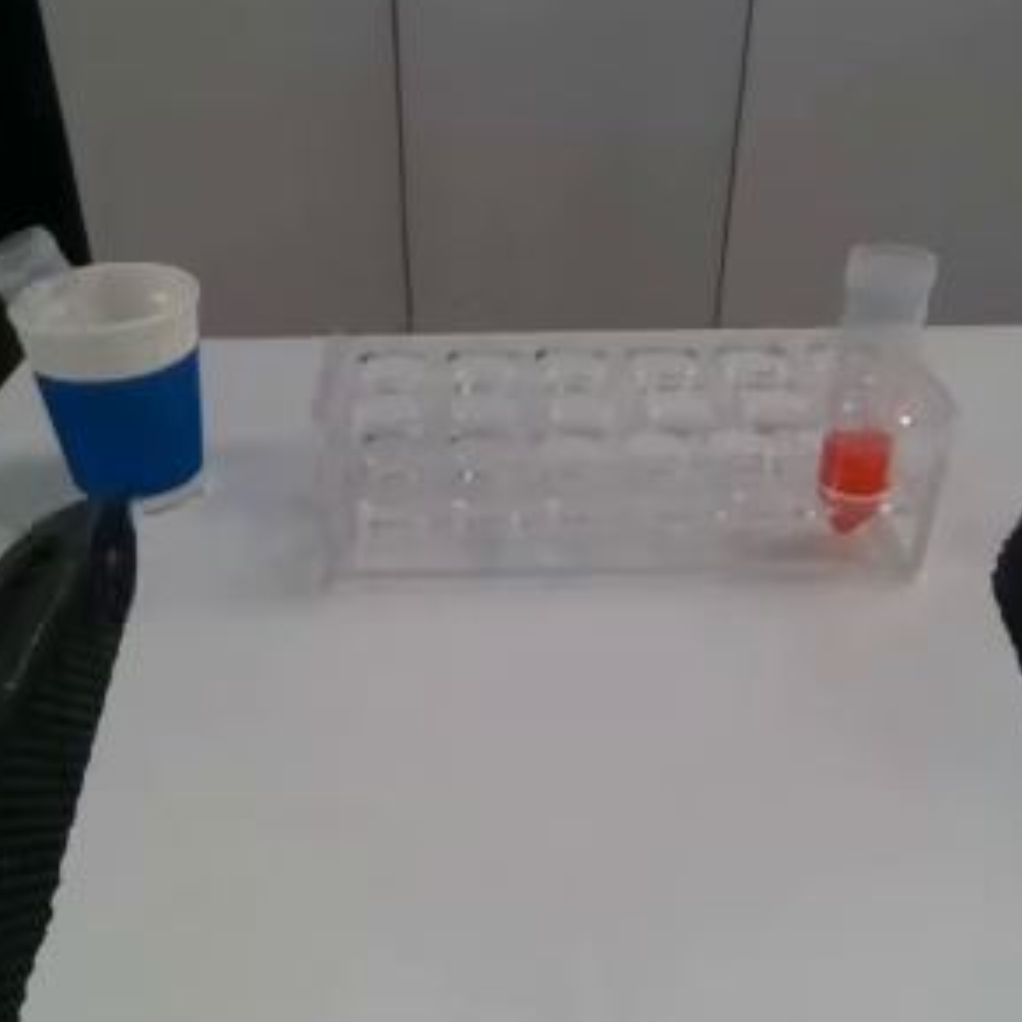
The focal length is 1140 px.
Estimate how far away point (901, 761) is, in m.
0.367
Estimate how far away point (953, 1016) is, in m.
0.290
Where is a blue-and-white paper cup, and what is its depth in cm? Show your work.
Position in the image: (117, 442)
Edge pixels: (38, 387), (196, 383)
Apparent span = √((196 - 38)² + (387 - 383)²) = 158 px
Physical span ≈ 6.4 cm
Distance from the camera = focal length × physical span / apparent span = 1140 × 6.4 / 158 = 46.2 cm
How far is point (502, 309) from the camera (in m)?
1.471
